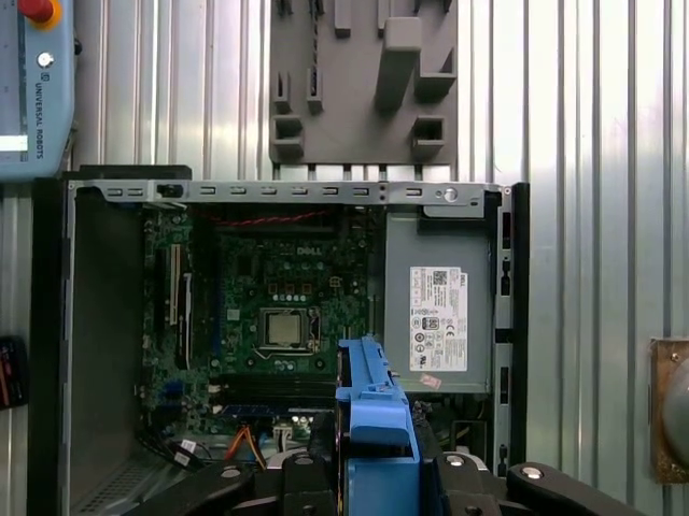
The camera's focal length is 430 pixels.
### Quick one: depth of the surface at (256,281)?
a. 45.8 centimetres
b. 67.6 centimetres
a. 45.8 centimetres

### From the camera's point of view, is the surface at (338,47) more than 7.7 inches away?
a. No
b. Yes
b. Yes

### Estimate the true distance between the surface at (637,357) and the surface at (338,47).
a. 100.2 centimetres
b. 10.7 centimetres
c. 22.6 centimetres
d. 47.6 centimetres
d. 47.6 centimetres

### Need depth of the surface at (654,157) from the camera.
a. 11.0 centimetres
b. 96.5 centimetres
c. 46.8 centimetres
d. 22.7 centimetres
c. 46.8 centimetres

